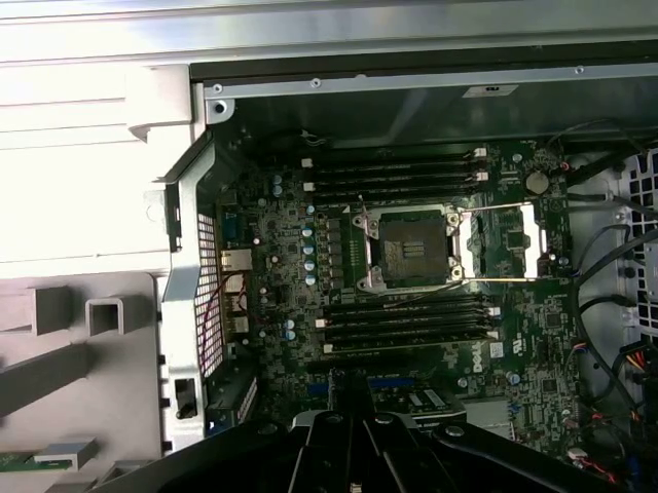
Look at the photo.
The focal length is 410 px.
| the socket at (412, 248) depth (from camera) | 35.5 centimeters. |
| point (187, 16) depth | 36.7 centimeters. |
| point (197, 452) camera depth | 9.4 centimeters. |
| viewer distance to point (102, 118) | 36.8 centimeters. |
